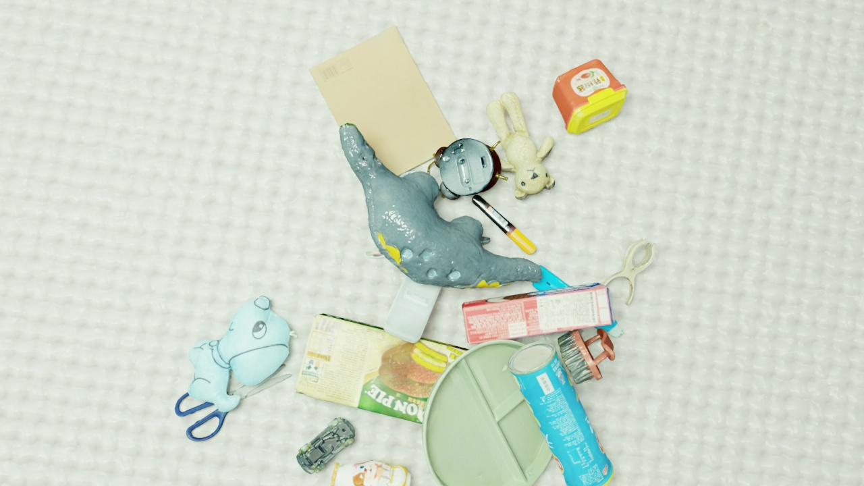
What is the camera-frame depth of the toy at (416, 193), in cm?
86.2
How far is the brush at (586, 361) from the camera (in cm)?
85.2
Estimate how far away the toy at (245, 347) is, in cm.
88.1
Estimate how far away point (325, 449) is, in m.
0.866
